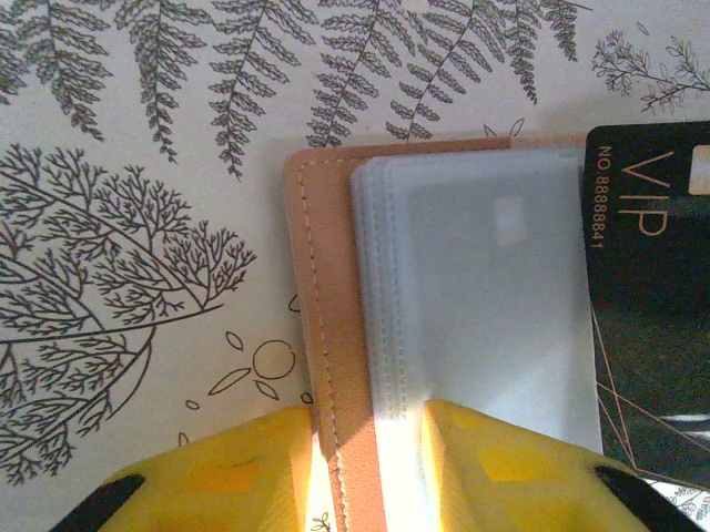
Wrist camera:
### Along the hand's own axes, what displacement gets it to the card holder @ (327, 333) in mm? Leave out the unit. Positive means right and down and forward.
(-8, -20, 5)

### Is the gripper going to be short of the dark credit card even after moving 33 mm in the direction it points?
Nope

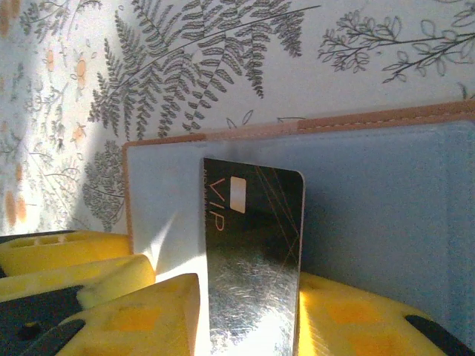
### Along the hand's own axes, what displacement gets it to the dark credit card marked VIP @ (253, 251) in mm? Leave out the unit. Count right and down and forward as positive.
(3, -12, 3)

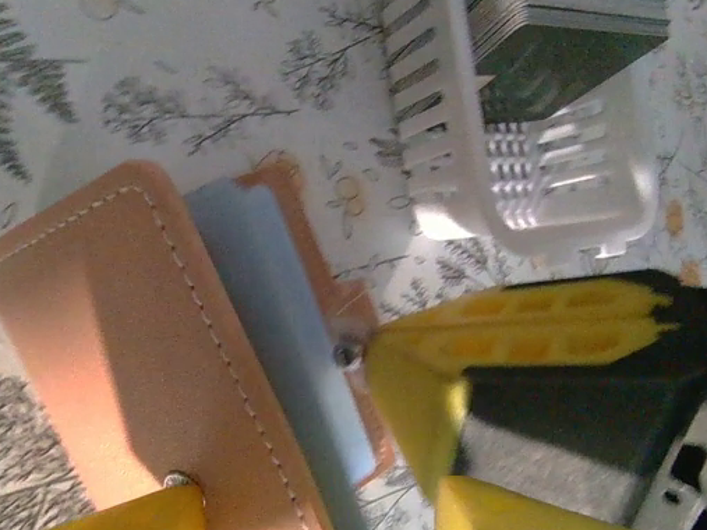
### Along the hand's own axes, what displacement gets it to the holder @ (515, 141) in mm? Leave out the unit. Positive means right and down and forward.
(82, -37, 162)

